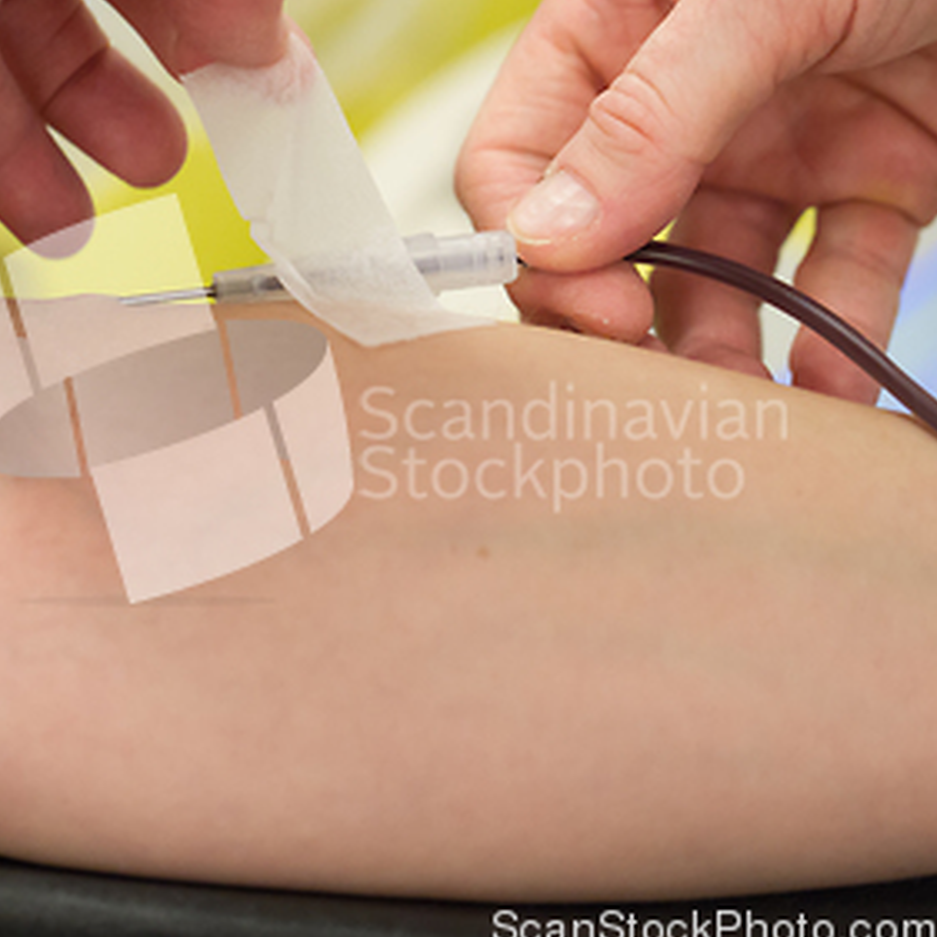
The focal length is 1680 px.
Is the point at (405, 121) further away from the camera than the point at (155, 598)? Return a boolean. true
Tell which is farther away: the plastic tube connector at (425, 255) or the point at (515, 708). It would be the plastic tube connector at (425, 255).
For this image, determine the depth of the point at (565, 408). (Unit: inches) It's 9.7 inches away.
